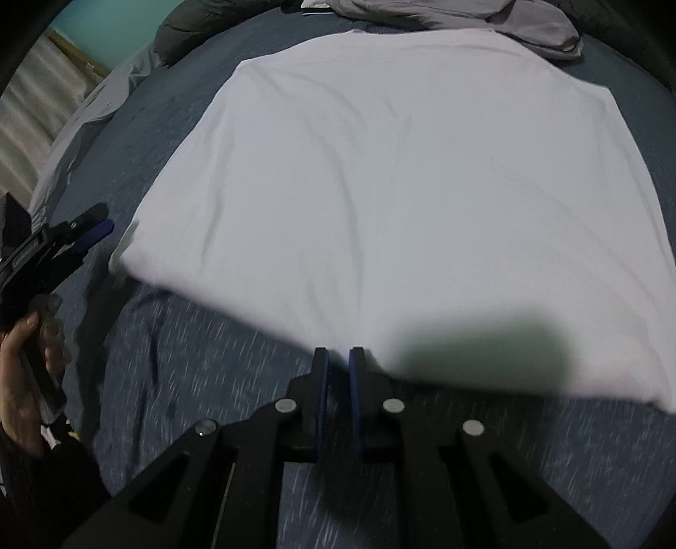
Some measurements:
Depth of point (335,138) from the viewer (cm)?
17.8 cm
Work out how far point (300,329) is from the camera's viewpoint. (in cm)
14.0 cm
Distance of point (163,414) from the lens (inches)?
6.2 in
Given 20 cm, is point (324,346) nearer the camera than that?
yep
